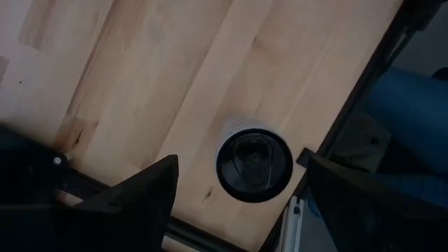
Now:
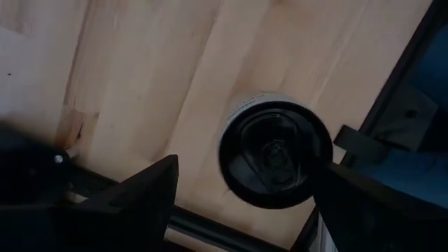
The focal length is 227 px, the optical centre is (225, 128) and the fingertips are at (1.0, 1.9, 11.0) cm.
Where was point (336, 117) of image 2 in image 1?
[299, 141]
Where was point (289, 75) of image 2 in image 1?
[263, 102]
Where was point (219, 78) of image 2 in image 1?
[207, 100]
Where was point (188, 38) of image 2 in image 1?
[183, 65]
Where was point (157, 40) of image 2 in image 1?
[156, 66]
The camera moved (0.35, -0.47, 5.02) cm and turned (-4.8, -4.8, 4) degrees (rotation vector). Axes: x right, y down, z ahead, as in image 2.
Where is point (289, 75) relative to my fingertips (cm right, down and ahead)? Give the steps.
Match in image 1: (263, 102)
Lens distortion: small
Without the rotation = (263, 102) rotated by (4.8, 4.8, -4) degrees = (281, 79)
Parallax in x = 281 − 289 = -8 px, too small to triangulate
Depth ≈ 25.1 cm
Right of the camera = (x − centre x) × depth ÷ focal length = (289 − 225) × 25.1 ÷ 227 = 7.1 cm
Down from the camera = (y − centre y) × depth ÷ focal length = (75 − 128) × 25.1 ÷ 227 = -5.9 cm
Offset = (right, down, depth) − fingertips = (7.1, -5.9, 25.1) − (1.0, 1.9, 11.0) = (6.1, -7.8, 14.1) cm
Between the fingers? no
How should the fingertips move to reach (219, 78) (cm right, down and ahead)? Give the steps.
Match in image 1: (207, 100)
Lens distortion: small
Without the rotation = (207, 100) rotated by (4.8, 4.8, -4) degrees = (223, 81)
Parallax in x = 223 − 219 = 4 px, too small to triangulate
Depth ≈ 25.6 cm
Right of the camera = (x − centre x) × depth ÷ focal length = (219 − 225) × 25.6 ÷ 227 = -0.7 cm
Down from the camera = (y − centre y) × depth ÷ focal length = (78 − 128) × 25.6 ÷ 227 = -5.6 cm
Offset = (right, down, depth) − fingertips = (-0.7, -5.6, 25.6) − (1.0, 1.9, 11.0) = (-1.7, -7.5, 14.6) cm
Between the fingers? no
